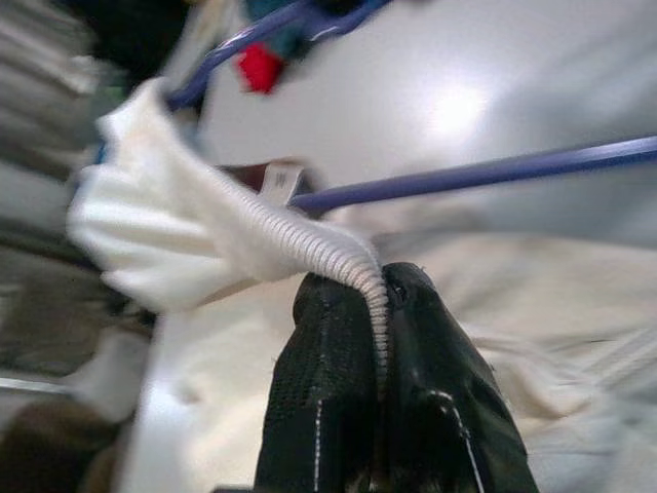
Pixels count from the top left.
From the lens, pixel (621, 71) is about 0.20 meters away.
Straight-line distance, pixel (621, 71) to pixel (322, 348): 0.23 meters.
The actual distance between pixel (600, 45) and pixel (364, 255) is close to 0.22 meters.
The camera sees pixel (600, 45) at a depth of 0.22 meters.
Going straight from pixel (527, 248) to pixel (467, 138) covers 0.10 meters.
